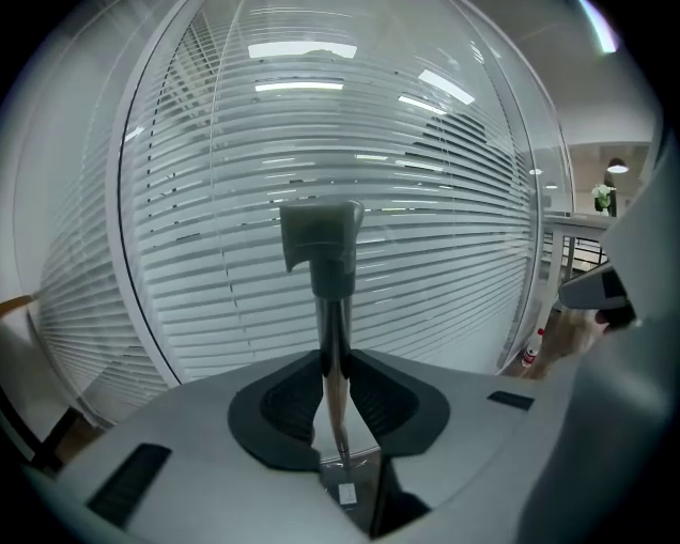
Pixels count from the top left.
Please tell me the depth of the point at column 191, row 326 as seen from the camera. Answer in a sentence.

It's roughly 6.9 inches from the lens.

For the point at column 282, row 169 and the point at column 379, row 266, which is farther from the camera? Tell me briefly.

The point at column 379, row 266, I'd say.

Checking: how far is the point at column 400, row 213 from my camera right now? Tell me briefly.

About 8.8 inches from the camera.

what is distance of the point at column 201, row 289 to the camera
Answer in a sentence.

The camera is 6.8 inches from the point at column 201, row 289.

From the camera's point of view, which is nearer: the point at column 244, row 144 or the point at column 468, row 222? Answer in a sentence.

Pretty sure it's the point at column 244, row 144.

